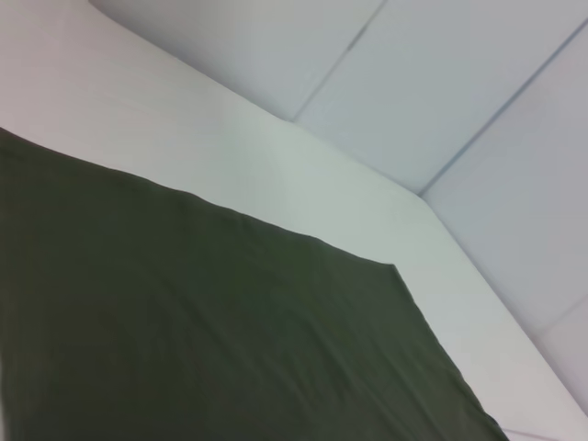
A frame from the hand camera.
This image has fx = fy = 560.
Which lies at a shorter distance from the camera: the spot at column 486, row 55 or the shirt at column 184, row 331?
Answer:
The shirt at column 184, row 331.
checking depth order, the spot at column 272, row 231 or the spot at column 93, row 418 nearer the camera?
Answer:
The spot at column 93, row 418.
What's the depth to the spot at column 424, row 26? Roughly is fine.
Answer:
914mm.
